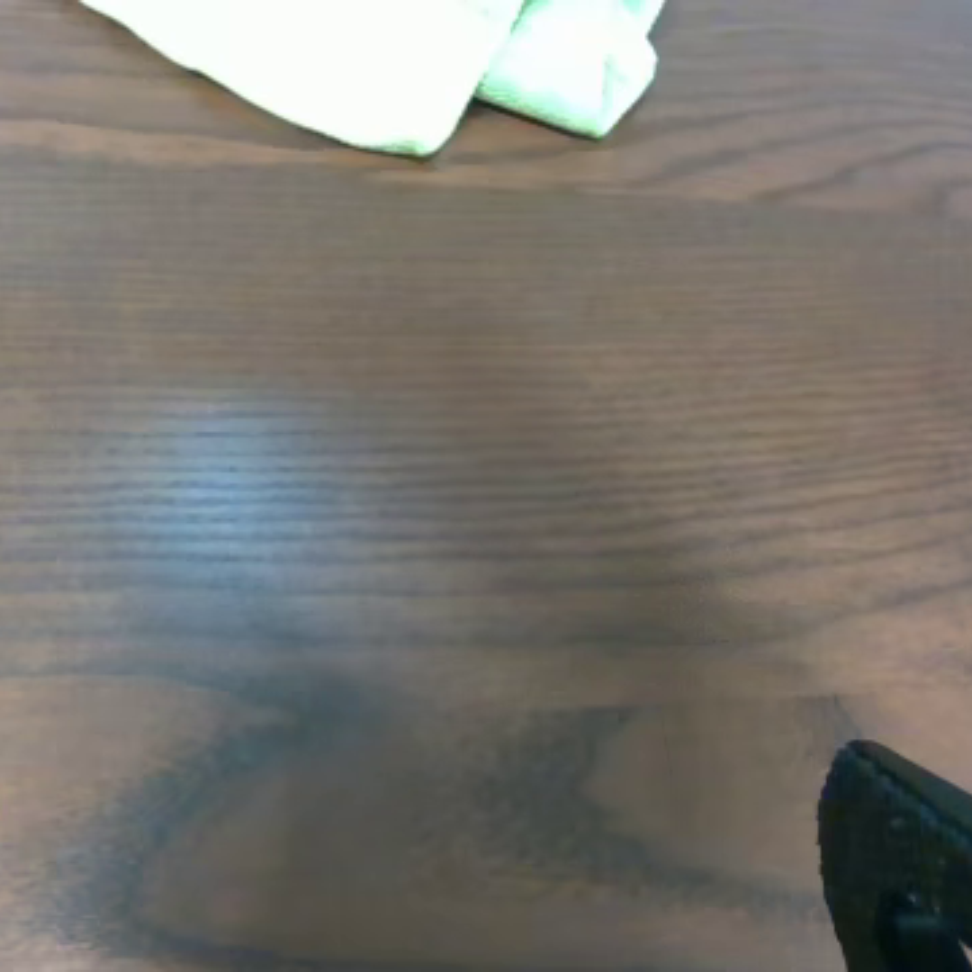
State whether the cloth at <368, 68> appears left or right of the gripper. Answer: Left
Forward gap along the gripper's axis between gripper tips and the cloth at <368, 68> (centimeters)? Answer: 25.6 centimeters
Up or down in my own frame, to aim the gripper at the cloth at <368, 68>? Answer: Up
